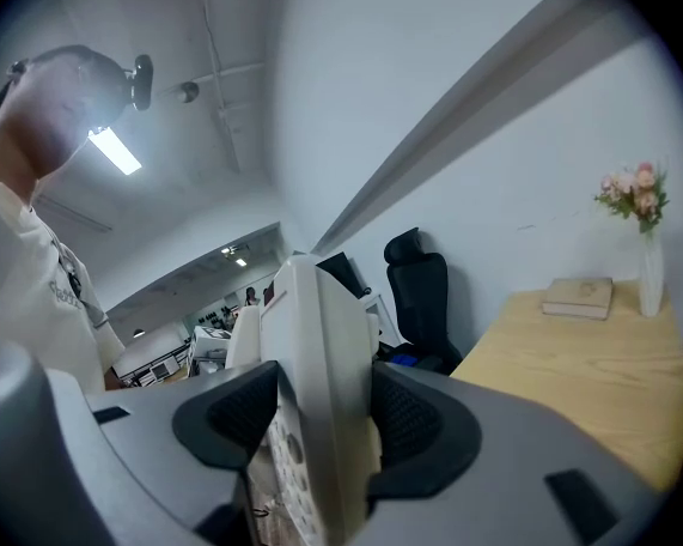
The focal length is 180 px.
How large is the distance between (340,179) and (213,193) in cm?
262.5

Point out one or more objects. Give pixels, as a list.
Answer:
- table (590,358)

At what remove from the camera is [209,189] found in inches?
97.61

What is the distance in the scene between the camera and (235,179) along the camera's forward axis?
103.99 inches

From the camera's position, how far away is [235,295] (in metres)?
5.269

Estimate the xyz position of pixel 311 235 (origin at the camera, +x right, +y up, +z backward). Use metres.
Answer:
(-0.378, 0.484, -2.258)

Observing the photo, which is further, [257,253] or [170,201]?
[257,253]

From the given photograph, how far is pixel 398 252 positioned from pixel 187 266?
3.112 meters

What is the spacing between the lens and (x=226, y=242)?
2.482m

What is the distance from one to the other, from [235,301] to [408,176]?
594.5cm

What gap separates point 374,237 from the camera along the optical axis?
1.410 meters

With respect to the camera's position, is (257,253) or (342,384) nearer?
(342,384)

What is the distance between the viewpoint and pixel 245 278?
5351mm

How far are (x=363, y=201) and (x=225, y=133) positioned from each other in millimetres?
2191

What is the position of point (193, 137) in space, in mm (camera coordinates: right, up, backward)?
(-1842, 1768, -1547)

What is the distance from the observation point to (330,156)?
3.655ft

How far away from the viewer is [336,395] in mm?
73
